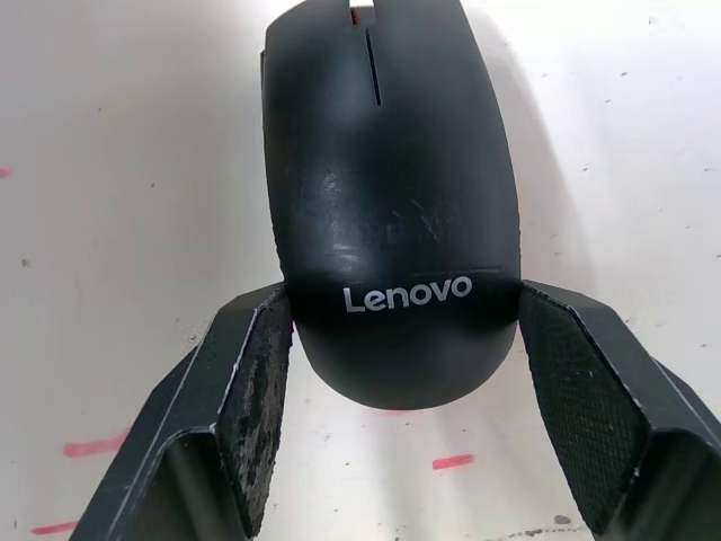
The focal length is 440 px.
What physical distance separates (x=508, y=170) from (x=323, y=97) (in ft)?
0.15

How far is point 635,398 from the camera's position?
0.06 m

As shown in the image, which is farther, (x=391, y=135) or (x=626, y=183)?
(x=626, y=183)

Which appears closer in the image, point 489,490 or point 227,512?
point 227,512

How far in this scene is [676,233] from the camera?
125 mm

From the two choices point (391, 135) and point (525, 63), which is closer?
point (391, 135)

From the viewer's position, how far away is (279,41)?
0.11 meters

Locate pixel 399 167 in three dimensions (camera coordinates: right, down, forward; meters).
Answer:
(0.008, -0.020, 0.089)

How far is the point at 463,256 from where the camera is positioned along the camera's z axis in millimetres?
87

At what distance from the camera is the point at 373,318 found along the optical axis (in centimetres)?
8.5

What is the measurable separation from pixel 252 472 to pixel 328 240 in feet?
0.14

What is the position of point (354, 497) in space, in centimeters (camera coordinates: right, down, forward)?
(-0.1, 6.2, 11.8)

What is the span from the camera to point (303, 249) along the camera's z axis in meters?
0.09

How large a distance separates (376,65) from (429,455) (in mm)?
99

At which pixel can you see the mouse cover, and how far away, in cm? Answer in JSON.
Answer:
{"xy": [389, 214], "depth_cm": 8.7}

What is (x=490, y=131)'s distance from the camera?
0.10m

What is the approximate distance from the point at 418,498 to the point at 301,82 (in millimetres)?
109

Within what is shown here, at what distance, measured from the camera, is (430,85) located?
0.10 m
